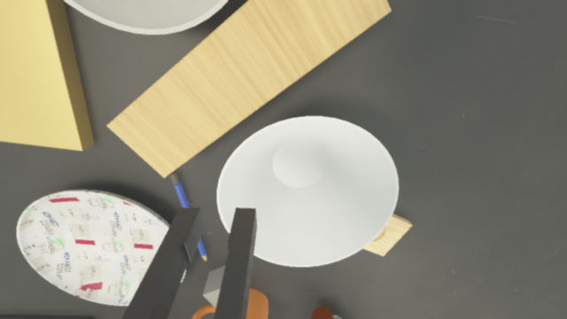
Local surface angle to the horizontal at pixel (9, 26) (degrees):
0 degrees
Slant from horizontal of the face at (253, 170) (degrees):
59 degrees
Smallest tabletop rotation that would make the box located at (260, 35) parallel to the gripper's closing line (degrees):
36 degrees
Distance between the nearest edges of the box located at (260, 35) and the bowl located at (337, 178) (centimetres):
1.8 cm
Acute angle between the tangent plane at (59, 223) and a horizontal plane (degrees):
21 degrees
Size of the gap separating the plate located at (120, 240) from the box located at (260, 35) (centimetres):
6.9 cm
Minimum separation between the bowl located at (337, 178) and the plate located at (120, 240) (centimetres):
10.0 cm
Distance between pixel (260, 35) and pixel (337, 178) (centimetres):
15.3 cm
